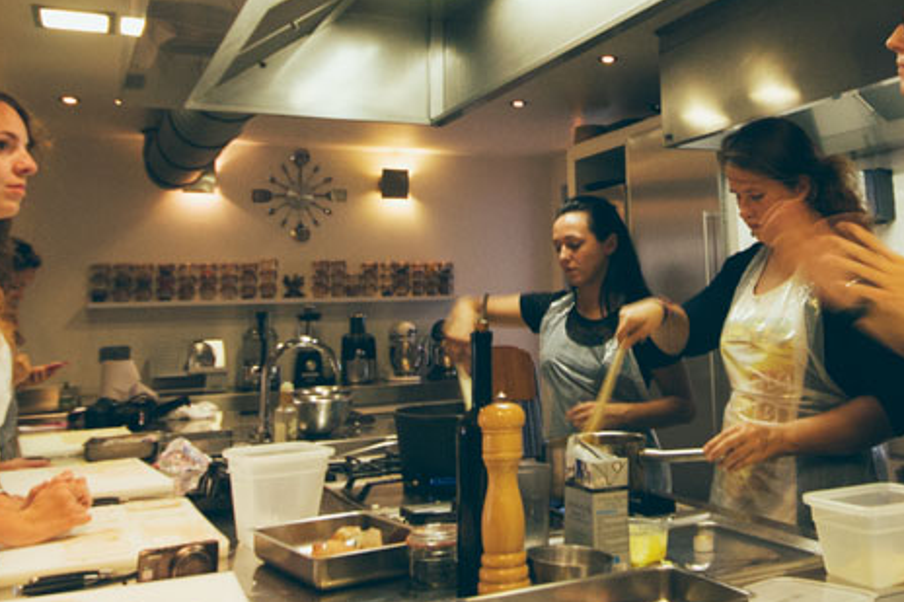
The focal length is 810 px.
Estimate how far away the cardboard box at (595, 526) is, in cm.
113.2
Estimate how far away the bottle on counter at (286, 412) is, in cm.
230.7
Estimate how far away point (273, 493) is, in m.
1.502
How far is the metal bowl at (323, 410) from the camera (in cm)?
254.7
